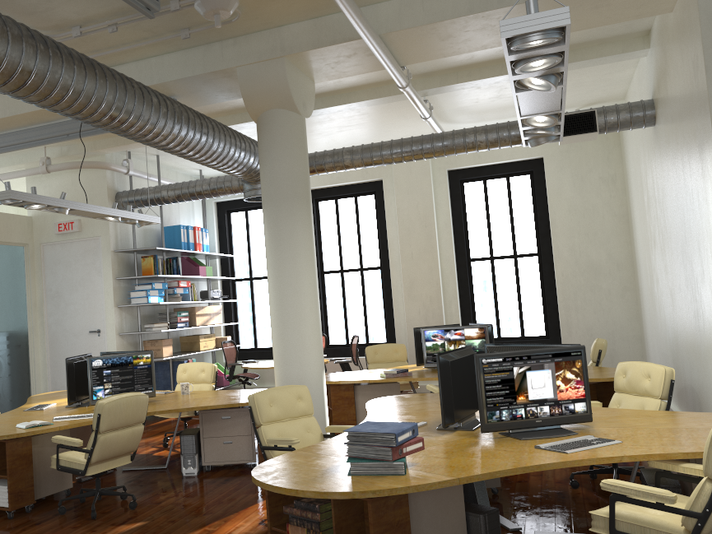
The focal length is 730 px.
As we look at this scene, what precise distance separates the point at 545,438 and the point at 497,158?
9.15 meters

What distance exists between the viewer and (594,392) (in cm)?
871

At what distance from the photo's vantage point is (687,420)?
544cm

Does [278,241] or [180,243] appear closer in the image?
[278,241]

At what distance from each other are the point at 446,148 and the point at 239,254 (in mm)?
11603

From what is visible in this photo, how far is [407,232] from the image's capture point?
13.6 metres

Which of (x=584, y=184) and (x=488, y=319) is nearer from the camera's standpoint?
(x=584, y=184)

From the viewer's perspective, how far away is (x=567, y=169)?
13.2 meters

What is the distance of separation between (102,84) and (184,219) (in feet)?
27.8

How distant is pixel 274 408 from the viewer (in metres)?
5.95

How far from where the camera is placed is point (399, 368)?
10345mm

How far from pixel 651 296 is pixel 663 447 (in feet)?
22.7

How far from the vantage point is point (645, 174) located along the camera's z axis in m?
10.4

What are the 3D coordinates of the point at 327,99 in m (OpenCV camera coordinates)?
(-0.39, -2.24, 9.84)

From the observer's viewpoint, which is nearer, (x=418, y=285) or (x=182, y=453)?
(x=182, y=453)

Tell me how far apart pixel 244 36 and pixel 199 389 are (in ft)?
15.0

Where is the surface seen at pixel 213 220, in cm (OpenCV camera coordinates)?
(-291, -95, 1479)

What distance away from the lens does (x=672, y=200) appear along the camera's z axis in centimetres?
848

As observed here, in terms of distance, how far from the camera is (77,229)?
11282 mm

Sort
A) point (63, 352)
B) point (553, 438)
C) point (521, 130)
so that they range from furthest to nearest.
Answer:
point (63, 352), point (521, 130), point (553, 438)

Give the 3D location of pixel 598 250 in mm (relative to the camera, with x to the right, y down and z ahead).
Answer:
(3914, -275, 13105)

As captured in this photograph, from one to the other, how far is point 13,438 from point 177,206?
8.15 metres

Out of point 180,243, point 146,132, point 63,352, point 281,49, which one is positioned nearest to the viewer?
point 146,132
